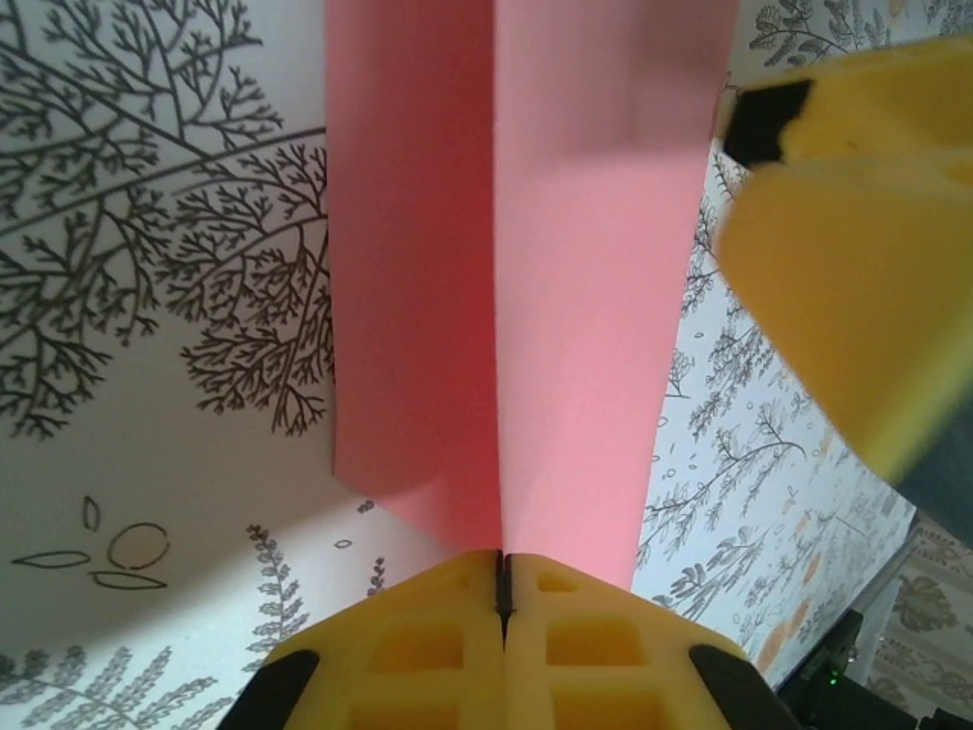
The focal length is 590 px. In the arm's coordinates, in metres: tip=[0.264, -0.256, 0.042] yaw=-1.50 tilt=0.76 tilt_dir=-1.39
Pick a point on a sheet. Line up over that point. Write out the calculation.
Sheet: pixel (578, 304)
Where the gripper would land: (406, 513)
Gap right in the picture ≈ 0.047 m
Gap up in the picture ≈ 0.032 m
Picture right, in the arm's axes = (cos(yaw), sin(yaw)) = (cos(-1.50), sin(-1.50)) = (0.071, -0.997)
Picture up, in the arm's axes = (-sin(yaw), cos(yaw)) = (0.997, 0.071)
Move = gap right × picture right + gap up × picture up = 0.047 × (0.071, -0.997) + 0.032 × (0.997, 0.071) = (0.035, -0.045) m
Goal = tip + move = (0.264, -0.256) + (0.035, -0.045) = (0.299, -0.301) m
Length of the move = √(0.035² + (-0.045)²) = 0.057 m
Lined up before the move (within 0.02 m)? 0.057 ≥ 0.02, so no
